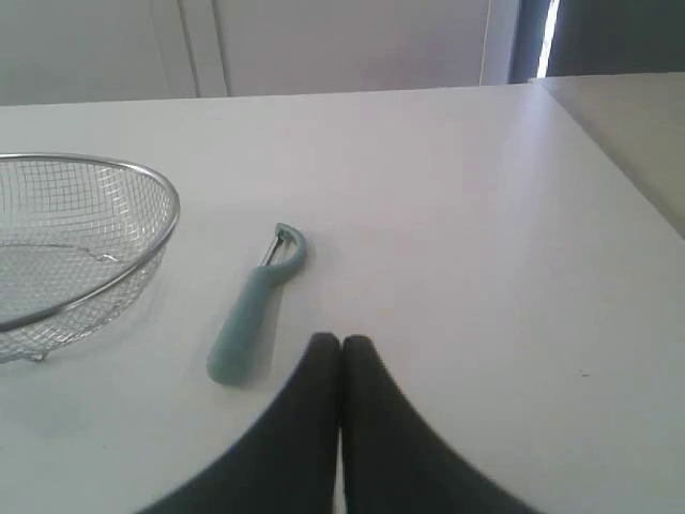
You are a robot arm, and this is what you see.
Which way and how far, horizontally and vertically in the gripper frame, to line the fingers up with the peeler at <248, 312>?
Move 0.061 meters left and 0.098 meters down.

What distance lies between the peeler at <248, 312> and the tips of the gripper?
0.242 meters away.

